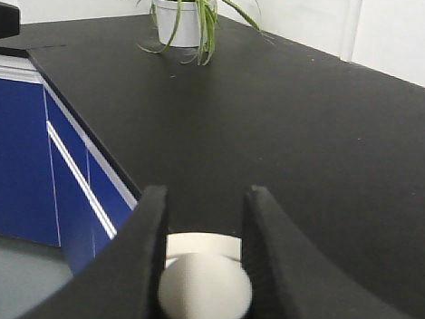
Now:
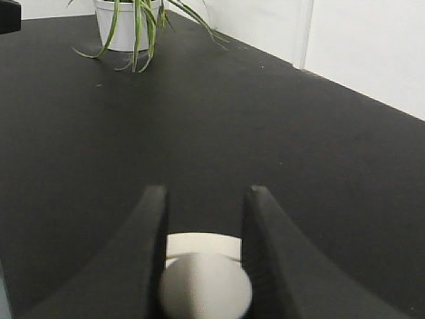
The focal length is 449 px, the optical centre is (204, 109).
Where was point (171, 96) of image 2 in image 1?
[241, 85]
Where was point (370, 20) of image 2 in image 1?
[420, 15]
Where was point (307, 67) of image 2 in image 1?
[354, 60]
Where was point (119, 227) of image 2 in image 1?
[241, 188]
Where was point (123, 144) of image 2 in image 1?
[216, 125]
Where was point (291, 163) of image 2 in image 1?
[367, 139]
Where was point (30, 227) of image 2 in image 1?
[168, 187]
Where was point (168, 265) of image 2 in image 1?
on the gripper
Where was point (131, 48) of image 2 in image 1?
[194, 44]
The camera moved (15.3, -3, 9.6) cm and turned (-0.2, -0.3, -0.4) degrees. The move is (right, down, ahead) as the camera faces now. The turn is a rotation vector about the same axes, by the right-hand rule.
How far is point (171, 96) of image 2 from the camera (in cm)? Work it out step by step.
Same point in image 1: (241, 85)
Lens distortion: small
With the camera's turn undone = (241, 85) rotated by (0.2, 0.3, 0.4) degrees = (244, 84)
Disparity in x = 244 - 171 = 73 px
Pixels from centre = 244 - 204 = 40 px
Depth = (focal length * move right - pixels from centre * move ahead) / disparity = (449 * 15.3 - 40 * 9.6) / 73 = (6869.7 - 384) / 73 = 6485.7 / 73 = 88.8 cm
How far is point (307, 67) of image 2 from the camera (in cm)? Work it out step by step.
Same point in image 1: (354, 60)
Lens distortion: small
With the camera's turn undone = (354, 60) rotated by (0.2, 0.3, 0.4) degrees = (357, 59)
Disparity in x = 357 - 307 = 50 px
Pixels from centre = 357 - 204 = 153 px
Depth = (focal length * move right - pixels from centre * move ahead) / disparity = (449 * 15.3 - 153 * 9.6) / 50 = (6869.7 - 1468.8) / 50 = 5400.9 / 50 = 108.0 cm
